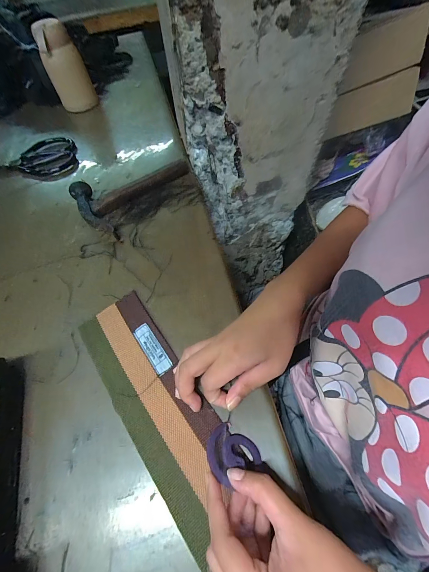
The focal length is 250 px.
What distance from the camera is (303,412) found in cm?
36.6

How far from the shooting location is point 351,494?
30.8 centimetres

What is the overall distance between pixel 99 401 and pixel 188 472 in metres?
0.114

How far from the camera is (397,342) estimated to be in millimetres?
181

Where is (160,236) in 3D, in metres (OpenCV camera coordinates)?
(-0.080, -0.073, 0.374)

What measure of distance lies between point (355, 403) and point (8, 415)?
1.122 feet

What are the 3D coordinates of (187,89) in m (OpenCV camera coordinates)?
(-0.033, -0.246, 0.318)

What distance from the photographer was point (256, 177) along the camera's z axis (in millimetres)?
432

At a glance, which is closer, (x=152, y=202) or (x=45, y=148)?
(x=152, y=202)

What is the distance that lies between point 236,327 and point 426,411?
14.6 centimetres

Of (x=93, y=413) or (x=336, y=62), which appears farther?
(x=336, y=62)

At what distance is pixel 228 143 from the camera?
37.9 cm

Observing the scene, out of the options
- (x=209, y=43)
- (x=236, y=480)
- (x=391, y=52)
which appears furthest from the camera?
(x=391, y=52)

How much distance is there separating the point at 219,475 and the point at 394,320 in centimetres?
18.3

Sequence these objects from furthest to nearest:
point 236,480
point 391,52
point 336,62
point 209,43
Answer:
1. point 391,52
2. point 336,62
3. point 209,43
4. point 236,480

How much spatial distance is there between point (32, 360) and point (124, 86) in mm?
662

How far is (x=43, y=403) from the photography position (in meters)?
0.269

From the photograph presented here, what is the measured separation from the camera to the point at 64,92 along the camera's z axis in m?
0.551

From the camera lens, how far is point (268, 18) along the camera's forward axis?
10.47 inches

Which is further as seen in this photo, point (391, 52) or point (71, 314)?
point (391, 52)

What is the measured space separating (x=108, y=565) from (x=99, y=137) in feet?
2.486

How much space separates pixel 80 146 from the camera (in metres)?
0.634

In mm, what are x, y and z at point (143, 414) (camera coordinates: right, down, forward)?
(-72, 131, 257)
